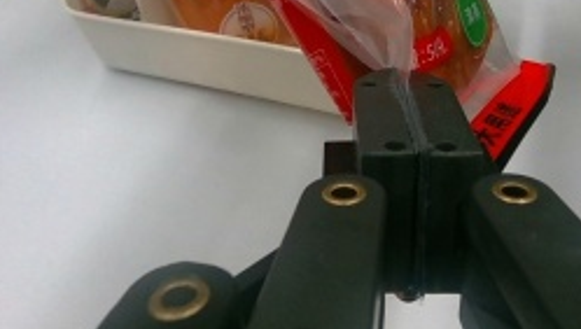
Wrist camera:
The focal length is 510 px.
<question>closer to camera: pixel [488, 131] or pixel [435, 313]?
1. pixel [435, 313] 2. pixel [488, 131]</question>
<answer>2. pixel [488, 131]</answer>
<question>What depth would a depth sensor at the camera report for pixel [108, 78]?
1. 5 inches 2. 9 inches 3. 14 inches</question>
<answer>3. 14 inches</answer>
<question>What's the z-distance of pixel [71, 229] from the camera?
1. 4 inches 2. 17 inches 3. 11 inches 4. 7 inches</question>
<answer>3. 11 inches</answer>
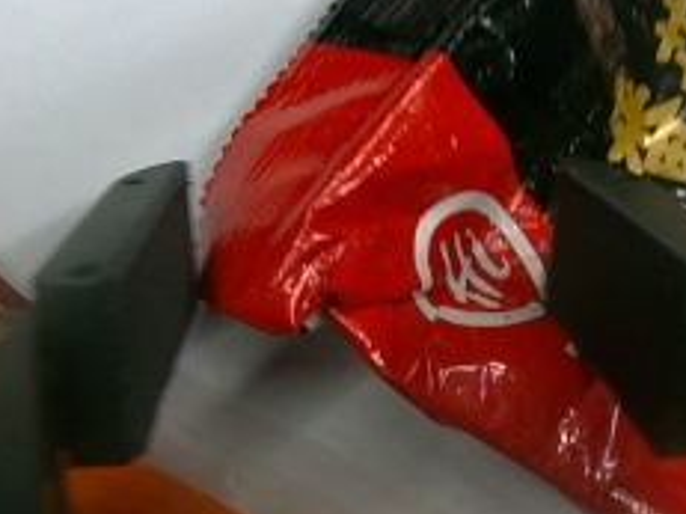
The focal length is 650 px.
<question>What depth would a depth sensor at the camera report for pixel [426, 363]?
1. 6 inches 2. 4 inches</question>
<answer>2. 4 inches</answer>
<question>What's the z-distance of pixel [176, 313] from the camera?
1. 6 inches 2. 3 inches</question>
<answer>2. 3 inches</answer>
